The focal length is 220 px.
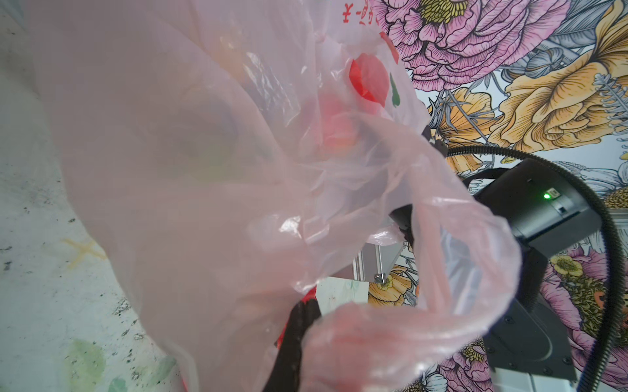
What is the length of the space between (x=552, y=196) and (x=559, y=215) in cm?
1.4

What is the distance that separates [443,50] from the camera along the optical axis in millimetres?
423

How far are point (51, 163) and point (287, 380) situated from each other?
232 millimetres

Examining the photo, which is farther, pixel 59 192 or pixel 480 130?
pixel 480 130

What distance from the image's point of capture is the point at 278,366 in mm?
60

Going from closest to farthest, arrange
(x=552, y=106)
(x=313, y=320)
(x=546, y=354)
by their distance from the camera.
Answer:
(x=313, y=320) < (x=546, y=354) < (x=552, y=106)

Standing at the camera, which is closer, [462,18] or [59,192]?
[59,192]

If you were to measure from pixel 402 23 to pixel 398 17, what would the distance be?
0.038 ft

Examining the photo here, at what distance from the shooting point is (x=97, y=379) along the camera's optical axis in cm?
18.8

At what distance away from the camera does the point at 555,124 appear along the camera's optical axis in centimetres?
49.3

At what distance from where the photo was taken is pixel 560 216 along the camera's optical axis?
0.558 feet

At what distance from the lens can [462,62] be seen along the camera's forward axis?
17.05 inches

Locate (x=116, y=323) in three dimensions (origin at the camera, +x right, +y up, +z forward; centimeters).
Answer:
(-17.4, -11.4, 20.1)

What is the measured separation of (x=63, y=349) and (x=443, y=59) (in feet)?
2.100

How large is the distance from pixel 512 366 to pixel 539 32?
1.602 feet

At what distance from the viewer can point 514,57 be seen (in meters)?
0.409

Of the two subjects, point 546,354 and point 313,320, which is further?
point 546,354

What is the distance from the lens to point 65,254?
0.577 ft

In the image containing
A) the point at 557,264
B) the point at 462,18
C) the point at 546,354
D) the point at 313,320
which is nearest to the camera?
the point at 313,320

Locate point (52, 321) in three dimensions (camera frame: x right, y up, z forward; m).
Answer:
(-0.195, -0.094, 0.168)

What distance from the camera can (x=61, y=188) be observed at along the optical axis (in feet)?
0.576

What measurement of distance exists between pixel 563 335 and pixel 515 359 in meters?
0.039

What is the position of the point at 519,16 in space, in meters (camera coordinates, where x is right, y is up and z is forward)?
(0.350, 0.269, 0.362)
